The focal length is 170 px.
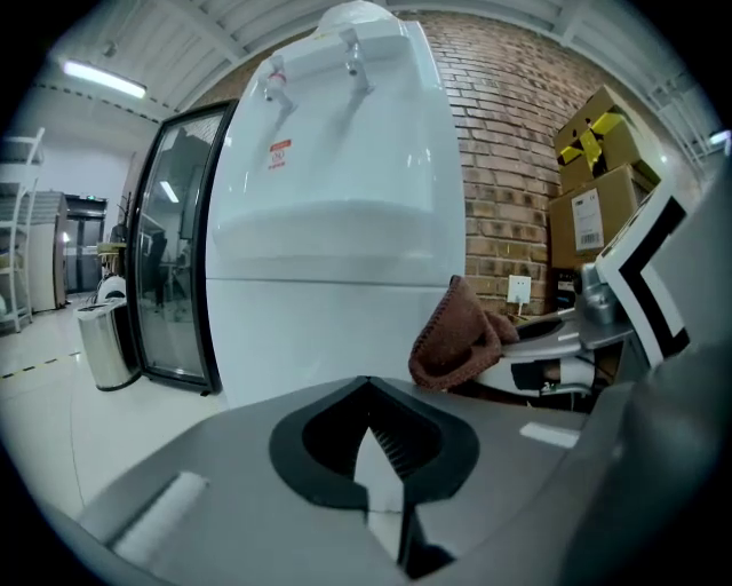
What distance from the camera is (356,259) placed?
0.425ft

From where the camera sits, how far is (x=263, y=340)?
163 millimetres

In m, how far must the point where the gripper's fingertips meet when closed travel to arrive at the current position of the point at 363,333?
0.036

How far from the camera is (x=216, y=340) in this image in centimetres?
18.5

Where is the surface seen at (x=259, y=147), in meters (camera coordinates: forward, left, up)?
(0.177, 0.148, 0.206)

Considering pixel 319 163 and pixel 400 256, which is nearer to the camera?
pixel 400 256

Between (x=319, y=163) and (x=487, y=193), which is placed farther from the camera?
(x=487, y=193)

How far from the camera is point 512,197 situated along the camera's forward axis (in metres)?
0.420

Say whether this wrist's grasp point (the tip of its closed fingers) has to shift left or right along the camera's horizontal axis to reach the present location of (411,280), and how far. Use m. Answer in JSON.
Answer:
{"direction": "right", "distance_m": 0.027}

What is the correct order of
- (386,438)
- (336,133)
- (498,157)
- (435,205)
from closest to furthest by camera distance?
(386,438), (435,205), (336,133), (498,157)

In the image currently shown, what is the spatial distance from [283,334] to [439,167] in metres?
0.204

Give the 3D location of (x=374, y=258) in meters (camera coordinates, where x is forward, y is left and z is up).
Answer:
(0.126, -0.008, 0.026)

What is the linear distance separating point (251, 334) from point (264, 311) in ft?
0.122

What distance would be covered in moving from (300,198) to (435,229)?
0.473 ft

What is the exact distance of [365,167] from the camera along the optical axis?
0.150 meters

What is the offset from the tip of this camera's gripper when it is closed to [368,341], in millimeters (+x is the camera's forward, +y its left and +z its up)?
(29, 4, 13)

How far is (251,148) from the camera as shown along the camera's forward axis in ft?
0.577

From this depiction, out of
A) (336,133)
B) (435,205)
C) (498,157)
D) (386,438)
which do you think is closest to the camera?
(386,438)

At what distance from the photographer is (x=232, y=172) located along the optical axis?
0.555 ft

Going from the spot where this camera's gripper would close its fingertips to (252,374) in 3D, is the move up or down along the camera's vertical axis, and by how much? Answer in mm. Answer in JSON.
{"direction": "down", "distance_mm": 45}

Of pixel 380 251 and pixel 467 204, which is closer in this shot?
pixel 380 251

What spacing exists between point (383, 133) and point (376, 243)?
0.436 feet

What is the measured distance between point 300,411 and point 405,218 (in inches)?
5.30

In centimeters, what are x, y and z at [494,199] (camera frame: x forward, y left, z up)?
(43.8, -41.9, 30.1)

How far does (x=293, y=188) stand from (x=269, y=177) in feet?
0.153

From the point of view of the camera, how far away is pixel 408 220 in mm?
120

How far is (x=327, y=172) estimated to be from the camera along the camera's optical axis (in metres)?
0.160
